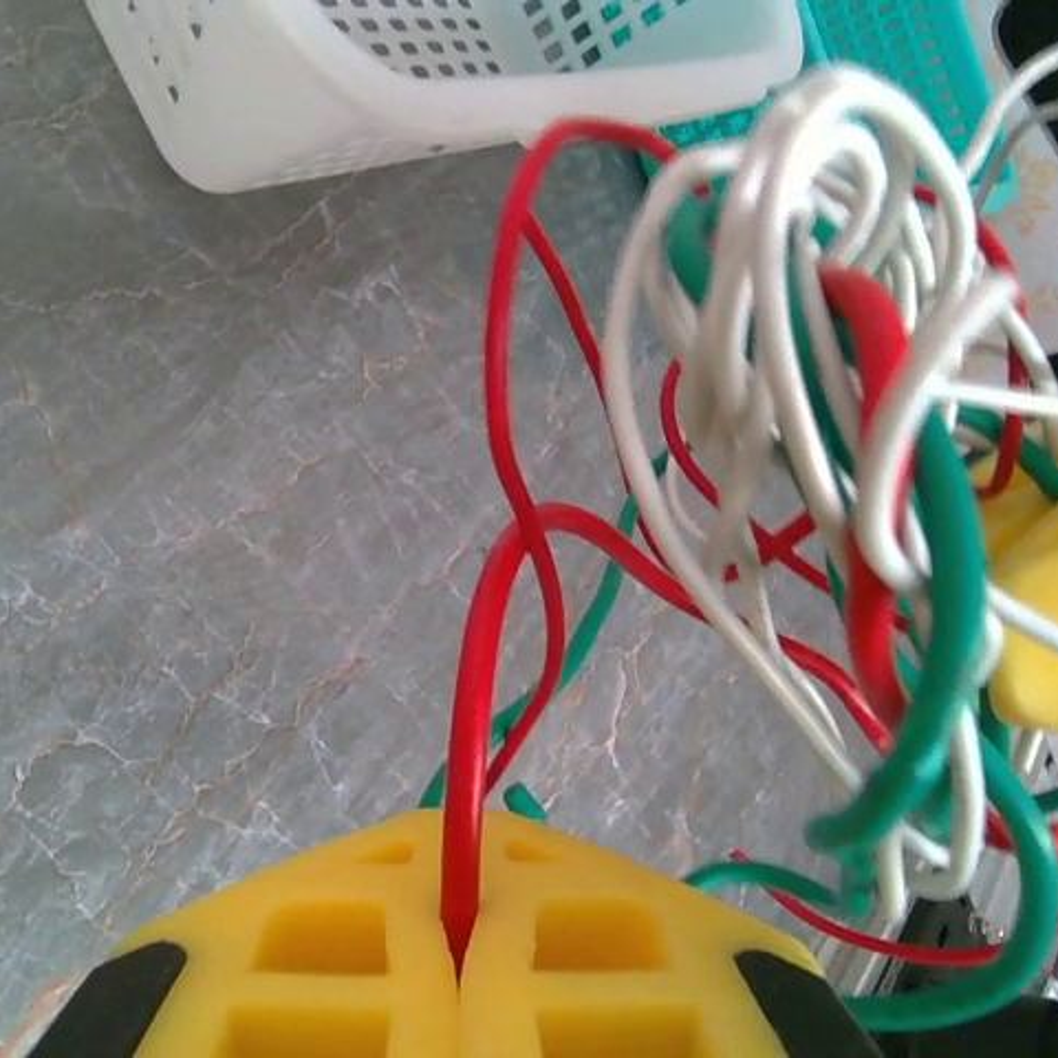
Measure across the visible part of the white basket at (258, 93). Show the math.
Real size ≈ 20.3 cm
Edges: (133, 95), (761, 95)
Size in pixels = 761 − 133 = 628 px
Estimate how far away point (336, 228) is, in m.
0.296
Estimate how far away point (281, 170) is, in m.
0.240
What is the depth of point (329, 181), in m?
0.298
